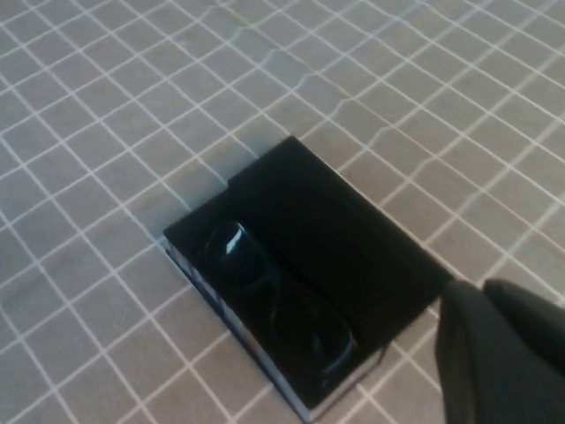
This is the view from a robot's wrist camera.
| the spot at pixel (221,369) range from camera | 37.3 cm |
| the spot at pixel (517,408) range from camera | 6.9 cm |
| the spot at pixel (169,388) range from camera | 36.8 cm |
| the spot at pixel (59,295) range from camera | 40.8 cm |
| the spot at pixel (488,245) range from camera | 41.9 cm |
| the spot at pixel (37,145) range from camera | 49.1 cm |
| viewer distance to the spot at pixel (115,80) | 53.4 cm |
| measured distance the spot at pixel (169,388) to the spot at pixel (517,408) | 32.9 cm |
